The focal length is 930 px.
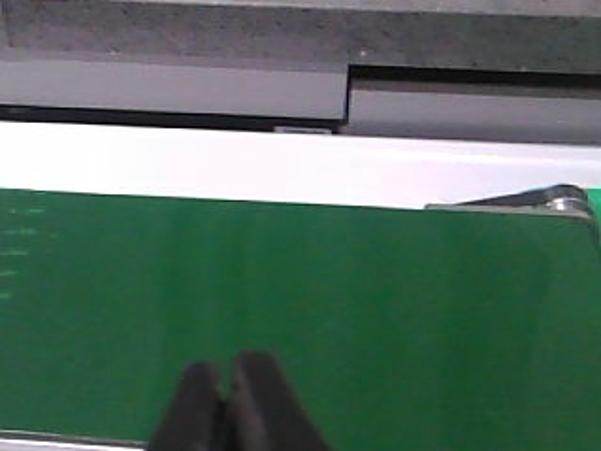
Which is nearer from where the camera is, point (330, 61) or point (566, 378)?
point (566, 378)

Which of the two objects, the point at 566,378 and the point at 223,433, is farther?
the point at 566,378

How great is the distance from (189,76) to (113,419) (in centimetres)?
32.2

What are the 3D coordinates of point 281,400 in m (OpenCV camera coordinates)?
(-0.002, 0.019, 0.101)

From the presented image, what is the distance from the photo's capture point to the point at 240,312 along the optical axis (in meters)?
0.381

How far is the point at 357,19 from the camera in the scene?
56.6 cm

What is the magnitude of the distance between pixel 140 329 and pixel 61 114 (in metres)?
0.303

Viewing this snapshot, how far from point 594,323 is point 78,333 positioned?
0.207 meters

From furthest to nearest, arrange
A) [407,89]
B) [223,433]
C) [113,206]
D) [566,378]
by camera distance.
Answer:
[407,89]
[113,206]
[566,378]
[223,433]

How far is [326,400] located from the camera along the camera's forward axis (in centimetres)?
34.6

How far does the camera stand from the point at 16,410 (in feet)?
1.096

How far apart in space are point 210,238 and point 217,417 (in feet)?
1.059

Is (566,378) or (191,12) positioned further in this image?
(191,12)

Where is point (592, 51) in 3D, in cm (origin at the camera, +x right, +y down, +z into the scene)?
(17.4, -10.5, 57.3)

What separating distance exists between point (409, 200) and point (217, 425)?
482 millimetres

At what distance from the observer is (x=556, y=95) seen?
61.6cm

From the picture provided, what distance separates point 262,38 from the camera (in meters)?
0.575

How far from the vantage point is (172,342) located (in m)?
0.366

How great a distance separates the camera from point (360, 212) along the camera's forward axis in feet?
1.439

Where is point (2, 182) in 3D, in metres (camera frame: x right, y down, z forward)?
(-0.187, -0.027, 0.570)

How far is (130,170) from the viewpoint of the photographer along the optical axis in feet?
1.918

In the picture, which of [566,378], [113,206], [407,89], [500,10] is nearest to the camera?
[566,378]

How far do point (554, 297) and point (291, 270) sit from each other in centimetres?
10.9
